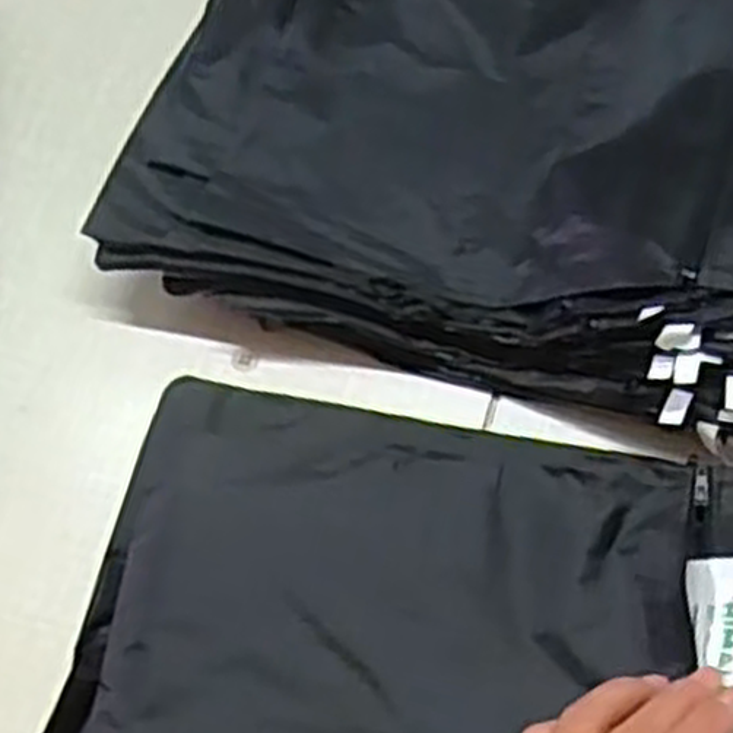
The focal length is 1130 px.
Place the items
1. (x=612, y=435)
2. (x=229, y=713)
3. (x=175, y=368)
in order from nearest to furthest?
(x=229, y=713) < (x=612, y=435) < (x=175, y=368)

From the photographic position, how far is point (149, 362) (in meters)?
0.566

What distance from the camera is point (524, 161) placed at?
1.903ft

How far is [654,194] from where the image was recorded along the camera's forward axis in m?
0.535

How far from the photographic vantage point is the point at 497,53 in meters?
0.627

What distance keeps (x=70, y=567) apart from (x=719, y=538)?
11.16 inches

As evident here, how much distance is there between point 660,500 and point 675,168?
0.544 ft

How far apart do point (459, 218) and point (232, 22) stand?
177 millimetres

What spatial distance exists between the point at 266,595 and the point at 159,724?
2.67 inches

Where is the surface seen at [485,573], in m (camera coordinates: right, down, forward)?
(0.052, 0.090, 0.484)

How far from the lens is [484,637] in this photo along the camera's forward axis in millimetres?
470

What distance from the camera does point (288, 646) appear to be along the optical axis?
47.5 cm

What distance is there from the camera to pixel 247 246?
0.560m

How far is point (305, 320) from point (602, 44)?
22.4cm

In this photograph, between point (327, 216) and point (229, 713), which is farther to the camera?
point (327, 216)

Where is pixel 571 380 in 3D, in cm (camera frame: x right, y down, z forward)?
(9.5, 0.6, 51.9)

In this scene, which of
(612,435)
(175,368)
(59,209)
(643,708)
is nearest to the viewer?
(643,708)

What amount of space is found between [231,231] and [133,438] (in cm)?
11.1

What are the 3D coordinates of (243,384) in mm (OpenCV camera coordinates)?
(-60, 9, 559)

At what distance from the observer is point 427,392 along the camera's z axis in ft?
1.784

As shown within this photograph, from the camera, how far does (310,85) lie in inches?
24.15

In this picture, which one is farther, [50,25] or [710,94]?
[50,25]

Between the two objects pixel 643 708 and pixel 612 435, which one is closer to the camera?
pixel 643 708
